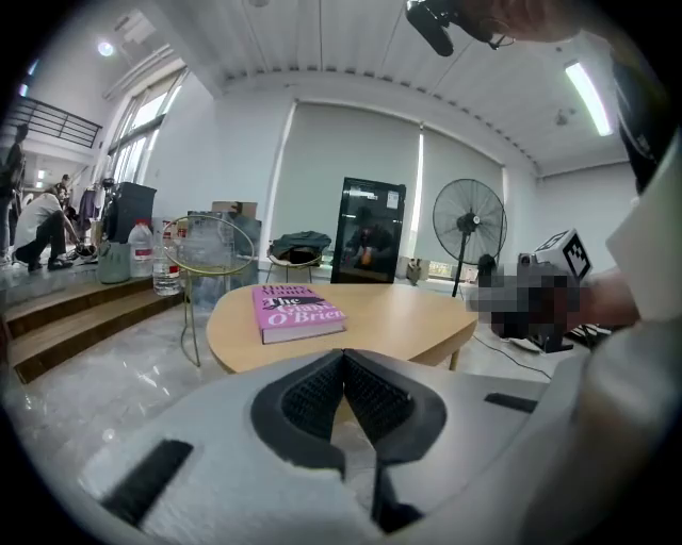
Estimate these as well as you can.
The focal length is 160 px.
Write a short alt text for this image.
Fisheye view from a gripper facing a wooden table with a pink book on it.

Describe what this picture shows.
A wide fisheye view past a black-jawed gripper shows a pink book on a light wooden table in a bright room, with a standing fan, a black glass-fronted cabinet and a few people around.

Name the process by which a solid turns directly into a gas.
Sublimation

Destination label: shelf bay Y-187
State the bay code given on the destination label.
Y-187

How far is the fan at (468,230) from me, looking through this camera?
123cm.

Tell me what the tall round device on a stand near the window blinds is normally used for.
It is a fan, used to move air and cool people or a room.

